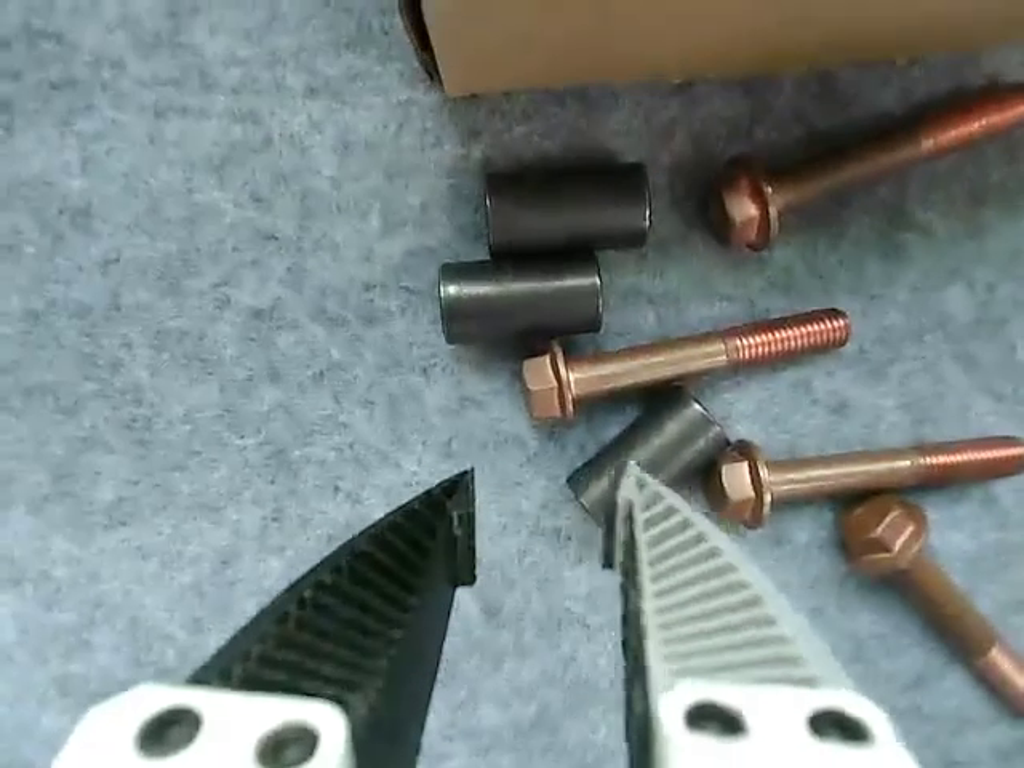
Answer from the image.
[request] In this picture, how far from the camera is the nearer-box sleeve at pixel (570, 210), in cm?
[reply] 14.3 centimeters.
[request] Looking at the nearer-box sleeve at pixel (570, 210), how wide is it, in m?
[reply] 0.017 meters.
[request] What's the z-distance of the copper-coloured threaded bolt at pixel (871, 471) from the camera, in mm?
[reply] 160 millimeters.
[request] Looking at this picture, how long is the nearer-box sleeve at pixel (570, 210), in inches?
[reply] 1.3 inches.
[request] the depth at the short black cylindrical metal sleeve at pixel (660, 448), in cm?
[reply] 15.1 centimeters.
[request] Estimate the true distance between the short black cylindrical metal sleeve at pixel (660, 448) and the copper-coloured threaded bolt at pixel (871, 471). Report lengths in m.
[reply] 0.049 meters.
